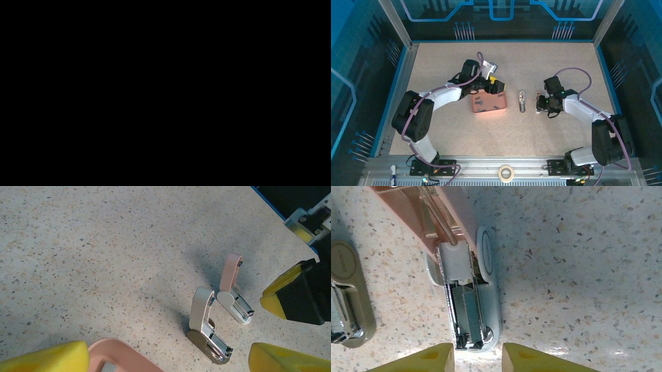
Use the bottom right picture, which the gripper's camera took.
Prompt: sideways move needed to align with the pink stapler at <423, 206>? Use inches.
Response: 0.8 in left

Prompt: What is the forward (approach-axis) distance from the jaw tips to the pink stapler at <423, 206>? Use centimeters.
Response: 2.1 cm

